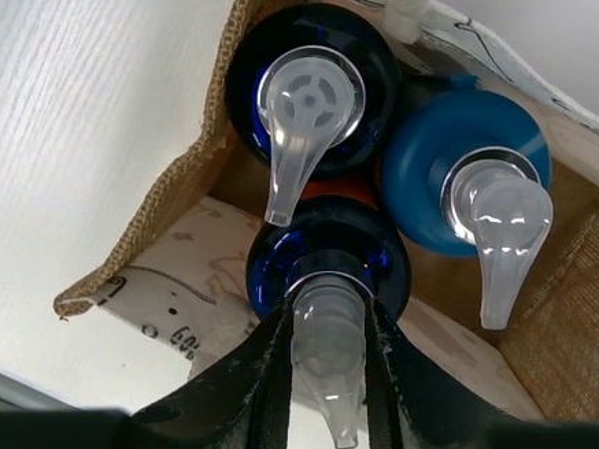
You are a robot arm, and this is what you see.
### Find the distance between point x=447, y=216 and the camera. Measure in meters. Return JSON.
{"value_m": 0.140}

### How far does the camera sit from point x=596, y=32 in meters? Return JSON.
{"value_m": 0.277}

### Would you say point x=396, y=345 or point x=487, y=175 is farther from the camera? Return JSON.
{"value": "point x=487, y=175"}

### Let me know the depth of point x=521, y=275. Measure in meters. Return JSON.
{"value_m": 0.131}

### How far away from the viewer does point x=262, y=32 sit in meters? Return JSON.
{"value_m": 0.149}

